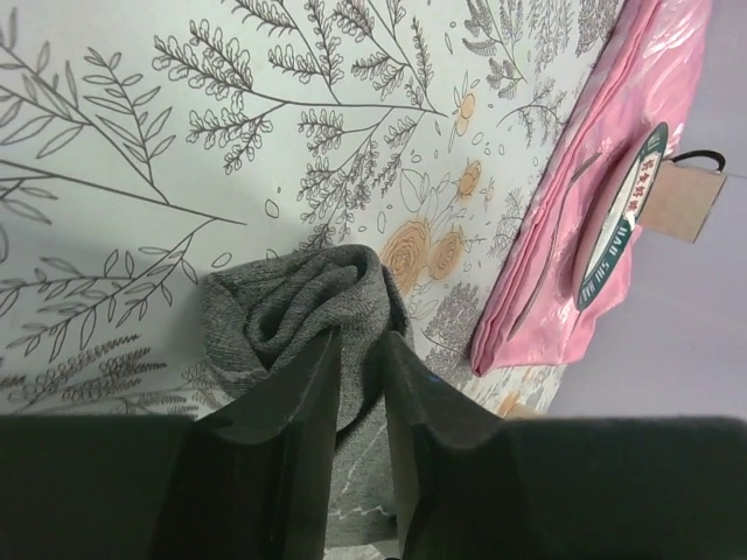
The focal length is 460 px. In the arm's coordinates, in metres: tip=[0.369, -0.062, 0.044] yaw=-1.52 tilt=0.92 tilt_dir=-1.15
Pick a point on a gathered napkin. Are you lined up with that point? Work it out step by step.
Gathered napkin: at (265, 308)
Where the gripper would land, going straight down: (360, 339)
Gap right in the image ≈ -0.022 m
Gap up in the image ≈ 0.016 m
Image right, in the arm's axes = (cos(yaw), sin(yaw)) = (cos(-1.52), sin(-1.52)) = (0.051, -0.999)
Image up, in the arm's axes = (-sin(yaw), cos(yaw)) = (0.999, 0.051)
Move = gap right × image right + gap up × image up = -0.022 × (0.051, -0.999) + 0.016 × (0.999, 0.051) = (0.015, 0.023) m
New position = tip + move = (0.369, -0.062) + (0.015, 0.023) = (0.384, -0.039) m
Distance to move = √(0.015² + 0.023²) = 0.027 m
Lined up (within 0.02 m)? 0.027 ≥ 0.02, so no
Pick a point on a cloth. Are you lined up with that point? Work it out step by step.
Cloth: at (642, 84)
Where the gripper would land, going straight down: (360, 339)
Gap right in the image ≈ 0.368 m
Gap up in the image ≈ 0.029 m
Image right, in the arm's axes = (cos(yaw), sin(yaw)) = (cos(-1.52), sin(-1.52)) = (0.051, -0.999)
Image up, in the arm's axes = (-sin(yaw), cos(yaw)) = (0.999, 0.051)
Move = gap right × image right + gap up × image up = 0.368 × (0.051, -0.999) + 0.029 × (0.999, 0.051) = (0.048, -0.366) m
New position = tip + move = (0.369, -0.062) + (0.048, -0.366) = (0.417, -0.428) m
Distance to move = √(0.048² + (-0.366)²) = 0.369 m
Lined up (within 0.02 m)? 0.369 ≥ 0.02, so no
